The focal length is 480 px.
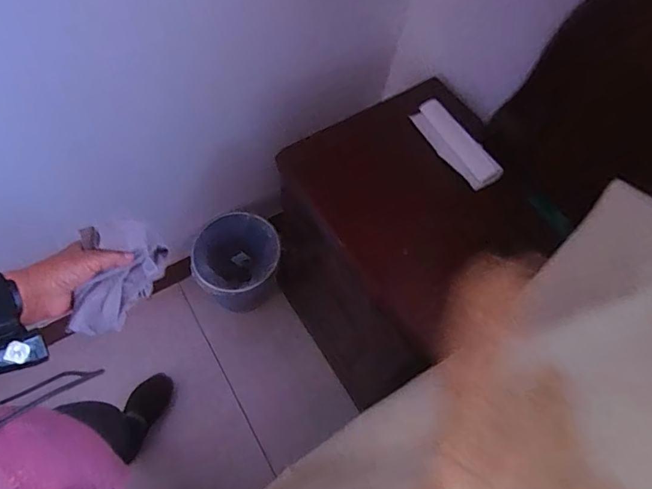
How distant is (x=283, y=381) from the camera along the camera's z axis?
1266 mm

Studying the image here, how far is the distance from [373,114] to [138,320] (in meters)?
0.820

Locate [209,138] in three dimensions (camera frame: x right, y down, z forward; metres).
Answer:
(-0.238, -0.210, 0.933)

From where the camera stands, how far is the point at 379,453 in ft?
2.221

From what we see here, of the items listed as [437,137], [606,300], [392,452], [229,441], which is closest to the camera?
[606,300]

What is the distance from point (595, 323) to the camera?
59.9 cm

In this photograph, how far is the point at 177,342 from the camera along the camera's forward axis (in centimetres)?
127.0

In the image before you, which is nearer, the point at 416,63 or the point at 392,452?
the point at 392,452

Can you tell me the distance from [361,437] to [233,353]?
0.658 m

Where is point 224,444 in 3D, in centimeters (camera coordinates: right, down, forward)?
(-27.0, 52.0, 119.1)

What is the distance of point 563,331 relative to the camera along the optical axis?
609 mm

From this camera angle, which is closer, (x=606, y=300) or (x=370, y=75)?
(x=606, y=300)

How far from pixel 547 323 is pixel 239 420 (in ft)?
2.829

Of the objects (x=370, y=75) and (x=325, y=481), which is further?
(x=370, y=75)

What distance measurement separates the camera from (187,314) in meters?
1.287

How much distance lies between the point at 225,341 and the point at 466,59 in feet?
2.899

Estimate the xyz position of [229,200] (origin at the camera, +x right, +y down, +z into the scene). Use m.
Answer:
(-0.238, -0.103, 1.115)

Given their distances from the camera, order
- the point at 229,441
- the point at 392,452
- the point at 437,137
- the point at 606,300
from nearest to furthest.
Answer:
the point at 606,300 → the point at 392,452 → the point at 437,137 → the point at 229,441

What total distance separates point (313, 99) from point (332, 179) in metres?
0.168

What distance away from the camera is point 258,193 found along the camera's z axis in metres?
1.144

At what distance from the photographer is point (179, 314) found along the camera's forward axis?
128.2 cm

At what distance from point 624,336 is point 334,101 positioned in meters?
0.608

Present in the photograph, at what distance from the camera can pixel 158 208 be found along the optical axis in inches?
39.84
